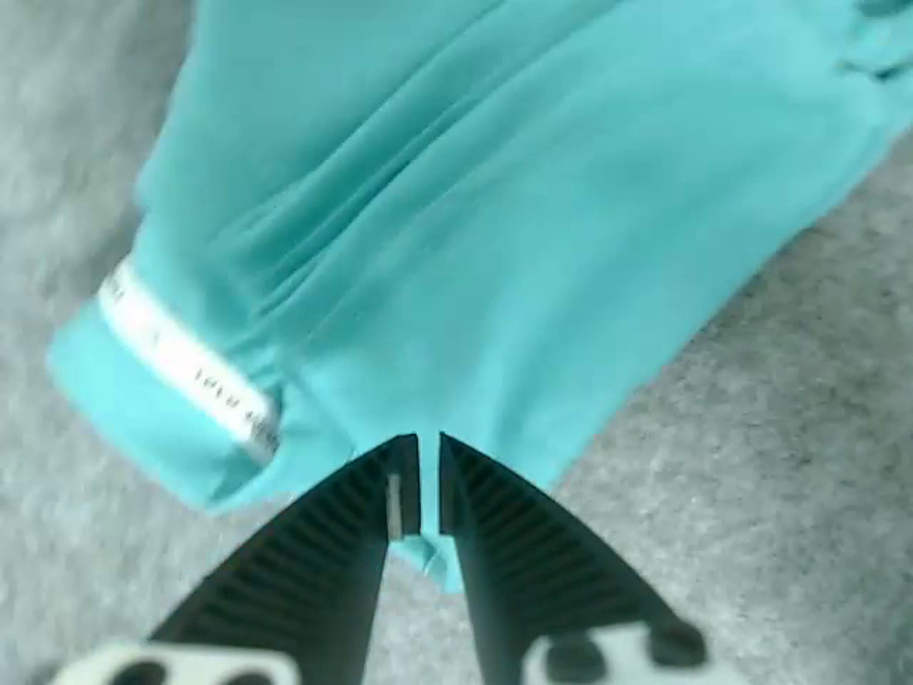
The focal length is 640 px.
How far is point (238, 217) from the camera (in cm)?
13.0
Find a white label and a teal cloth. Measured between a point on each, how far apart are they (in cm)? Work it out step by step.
White label: pixel (187, 364), depth ≈ 13.3 cm
Teal cloth: pixel (542, 214), depth ≈ 13.7 cm
Gap in the image plane ≈ 8.0 cm
Depth gap = 13.7 - 13.3 = 0.4 cm
Distance = sqrt(gap in the image plane^2 + depth gap^2) = sqrt(8.0^2 + 0.4^2) = 8.0 cm
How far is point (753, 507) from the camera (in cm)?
17.8
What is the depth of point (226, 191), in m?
0.131
